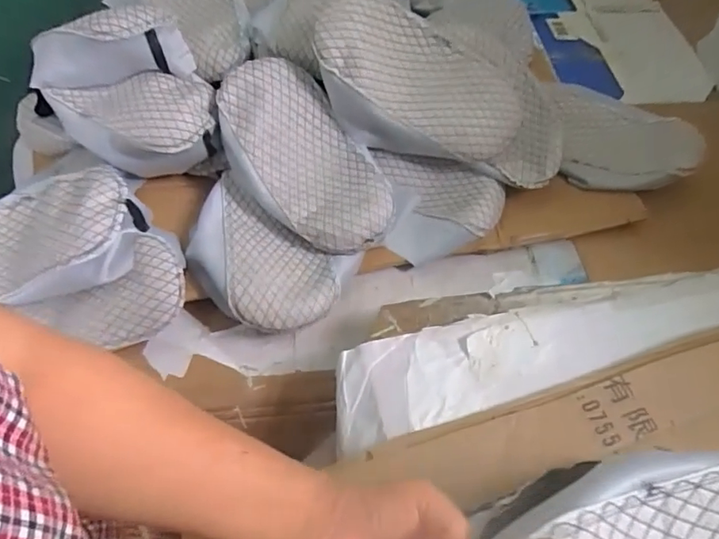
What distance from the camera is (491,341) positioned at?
63.4 centimetres

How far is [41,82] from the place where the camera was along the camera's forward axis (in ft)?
2.62

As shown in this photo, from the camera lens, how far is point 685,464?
0.39 metres

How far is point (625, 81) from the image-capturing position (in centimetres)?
118.9

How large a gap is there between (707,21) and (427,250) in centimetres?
110.5

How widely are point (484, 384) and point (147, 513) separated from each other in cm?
39.2

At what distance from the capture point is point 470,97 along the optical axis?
0.78 m

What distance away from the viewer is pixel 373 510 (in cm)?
34.0

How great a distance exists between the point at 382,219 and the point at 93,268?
1.219 feet

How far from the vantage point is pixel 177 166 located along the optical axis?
2.651 feet

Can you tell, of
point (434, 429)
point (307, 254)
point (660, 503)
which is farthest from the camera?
point (307, 254)

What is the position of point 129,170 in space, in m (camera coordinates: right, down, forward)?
(-0.340, -0.146, 0.799)

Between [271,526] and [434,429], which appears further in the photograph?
[434,429]

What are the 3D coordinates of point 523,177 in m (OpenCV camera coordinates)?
(0.247, -0.138, 0.812)

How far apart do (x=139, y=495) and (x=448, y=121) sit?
2.073 ft

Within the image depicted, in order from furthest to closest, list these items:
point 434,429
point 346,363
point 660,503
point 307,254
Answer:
point 307,254 → point 346,363 → point 434,429 → point 660,503

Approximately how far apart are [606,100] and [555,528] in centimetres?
84.8

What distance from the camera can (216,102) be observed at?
0.77 m

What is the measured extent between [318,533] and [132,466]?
0.391ft

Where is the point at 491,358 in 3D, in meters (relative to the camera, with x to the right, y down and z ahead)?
(0.152, 0.103, 0.621)

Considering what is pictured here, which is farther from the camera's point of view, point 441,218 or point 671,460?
point 441,218

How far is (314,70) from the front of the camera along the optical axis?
2.756 ft

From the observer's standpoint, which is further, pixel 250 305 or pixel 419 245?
pixel 419 245
